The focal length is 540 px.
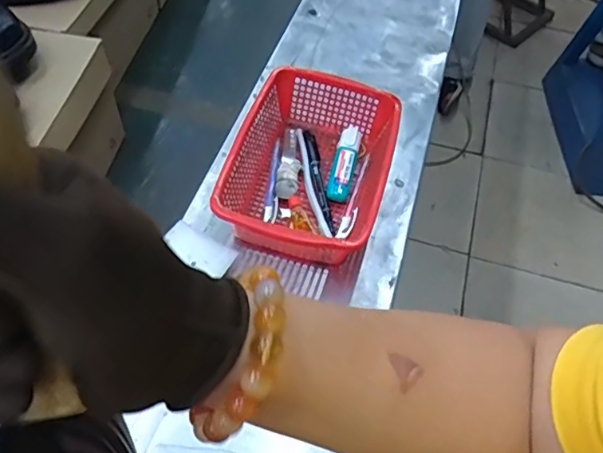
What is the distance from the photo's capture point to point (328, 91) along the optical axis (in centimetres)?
61.7

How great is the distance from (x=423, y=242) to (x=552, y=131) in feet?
2.25

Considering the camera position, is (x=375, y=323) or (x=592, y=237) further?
(x=592, y=237)

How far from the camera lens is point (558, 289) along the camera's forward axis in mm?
1442

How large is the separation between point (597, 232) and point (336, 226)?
1.29m

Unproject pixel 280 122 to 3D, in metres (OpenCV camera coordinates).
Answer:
(-0.025, -0.122, 0.636)

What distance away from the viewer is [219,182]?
0.51 meters

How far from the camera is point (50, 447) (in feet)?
0.65

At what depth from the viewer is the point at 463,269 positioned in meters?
1.47

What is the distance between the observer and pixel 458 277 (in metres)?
1.45

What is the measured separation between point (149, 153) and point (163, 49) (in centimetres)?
19.8

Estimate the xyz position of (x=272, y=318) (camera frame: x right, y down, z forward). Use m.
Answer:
(-0.010, 0.033, 0.193)

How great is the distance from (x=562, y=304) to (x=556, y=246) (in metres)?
0.20

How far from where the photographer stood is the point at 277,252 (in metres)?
0.53

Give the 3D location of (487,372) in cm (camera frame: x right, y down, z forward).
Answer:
(8.6, 6.7, 25.1)

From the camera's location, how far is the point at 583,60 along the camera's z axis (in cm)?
179.6

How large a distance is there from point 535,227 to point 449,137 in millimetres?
392

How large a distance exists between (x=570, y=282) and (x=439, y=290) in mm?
374

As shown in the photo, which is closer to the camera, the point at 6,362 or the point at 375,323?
the point at 6,362

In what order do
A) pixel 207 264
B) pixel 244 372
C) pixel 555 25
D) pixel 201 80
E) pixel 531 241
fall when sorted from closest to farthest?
pixel 244 372, pixel 207 264, pixel 201 80, pixel 531 241, pixel 555 25

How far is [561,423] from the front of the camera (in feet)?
0.78

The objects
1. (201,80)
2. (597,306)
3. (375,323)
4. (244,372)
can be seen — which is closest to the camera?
(244,372)

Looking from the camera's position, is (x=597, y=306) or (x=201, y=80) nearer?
(x=201, y=80)
